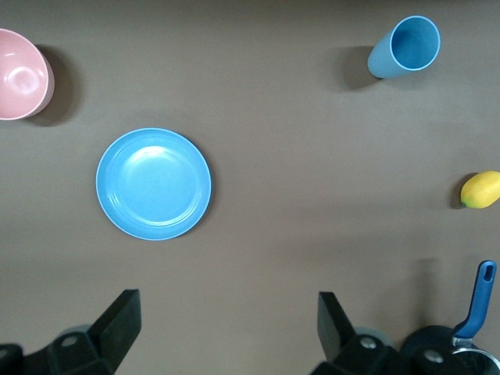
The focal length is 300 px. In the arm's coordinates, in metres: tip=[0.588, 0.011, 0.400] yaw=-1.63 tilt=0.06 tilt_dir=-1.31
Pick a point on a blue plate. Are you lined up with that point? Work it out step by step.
Blue plate: pixel (153, 183)
Spot straight below the gripper: (232, 200)
Error right in the picture ≈ -0.140 m
Error up in the picture ≈ 0.034 m
Picture right, in the arm's axes = (cos(yaw), sin(yaw)) = (cos(-1.63), sin(-1.63)) = (-0.059, -0.998)
Picture up, in the arm's axes = (-sin(yaw), cos(yaw)) = (0.998, -0.059)
Move = error right · picture right + error up · picture up = -0.140 · (-0.059, -0.998) + 0.034 · (0.998, -0.059) = (0.042, 0.138) m
New position = tip + move = (0.588, 0.011) + (0.042, 0.138) = (0.630, 0.149) m
Length of the move = √(0.042² + 0.138²) = 0.144 m
Lined up (within 0.02 m)? 0.144 ≥ 0.02, so no
